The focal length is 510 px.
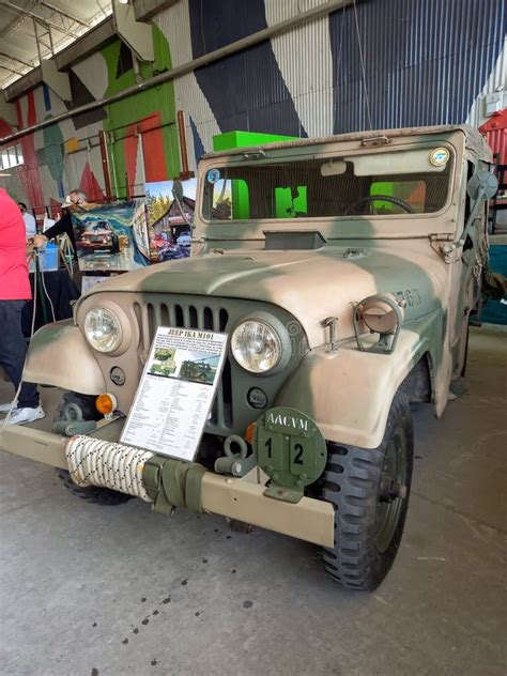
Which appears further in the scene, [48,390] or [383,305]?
[48,390]

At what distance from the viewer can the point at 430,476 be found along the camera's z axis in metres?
2.75

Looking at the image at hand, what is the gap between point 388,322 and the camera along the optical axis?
173cm

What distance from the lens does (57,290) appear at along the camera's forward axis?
6023 millimetres

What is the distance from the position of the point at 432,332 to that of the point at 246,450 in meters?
1.05

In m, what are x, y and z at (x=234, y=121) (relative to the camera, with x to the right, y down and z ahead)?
(-0.36, -4.20, 9.87)

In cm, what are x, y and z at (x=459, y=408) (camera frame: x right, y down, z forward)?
(148, 51, 367)

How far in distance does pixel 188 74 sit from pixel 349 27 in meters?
4.19

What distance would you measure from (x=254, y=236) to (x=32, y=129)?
1717cm

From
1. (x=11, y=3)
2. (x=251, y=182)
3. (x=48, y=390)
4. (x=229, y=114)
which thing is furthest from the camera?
(x=11, y=3)

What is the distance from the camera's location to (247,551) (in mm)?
2168

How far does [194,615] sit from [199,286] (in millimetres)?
1183

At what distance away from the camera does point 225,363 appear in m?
1.86

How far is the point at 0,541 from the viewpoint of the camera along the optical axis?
2312mm

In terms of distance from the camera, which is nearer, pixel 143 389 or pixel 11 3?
pixel 143 389

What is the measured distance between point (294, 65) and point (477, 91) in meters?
3.32

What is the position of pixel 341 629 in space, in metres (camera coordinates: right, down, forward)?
(0.30, 0.99, 1.73)

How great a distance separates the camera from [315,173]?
2.75 m

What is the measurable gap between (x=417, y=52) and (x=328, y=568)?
7.23 m

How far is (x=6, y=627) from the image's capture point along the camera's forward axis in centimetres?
180

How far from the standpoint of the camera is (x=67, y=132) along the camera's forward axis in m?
15.5

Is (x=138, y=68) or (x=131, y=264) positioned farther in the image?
(x=138, y=68)

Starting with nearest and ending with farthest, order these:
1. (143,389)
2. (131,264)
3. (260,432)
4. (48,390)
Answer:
1. (260,432)
2. (143,389)
3. (48,390)
4. (131,264)
